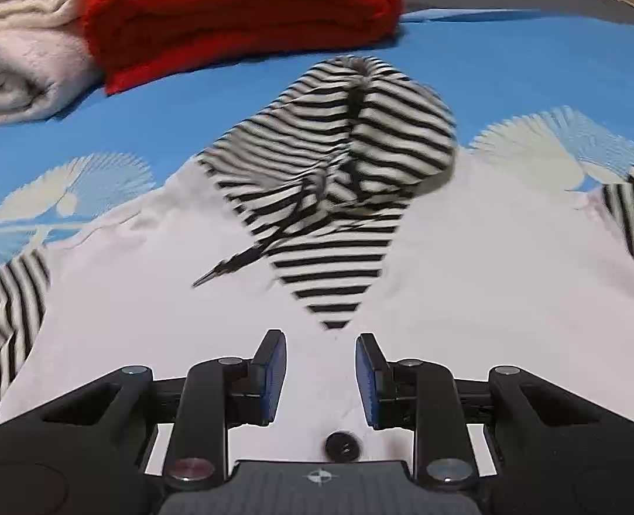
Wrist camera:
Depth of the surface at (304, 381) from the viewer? ~26.5 centimetres
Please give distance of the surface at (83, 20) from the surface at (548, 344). ~85.0 centimetres
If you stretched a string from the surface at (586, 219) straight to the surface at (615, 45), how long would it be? ~60.7 centimetres
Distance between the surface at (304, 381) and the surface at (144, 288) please ~16.4 centimetres
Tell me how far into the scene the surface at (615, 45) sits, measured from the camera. ~63.5 centimetres
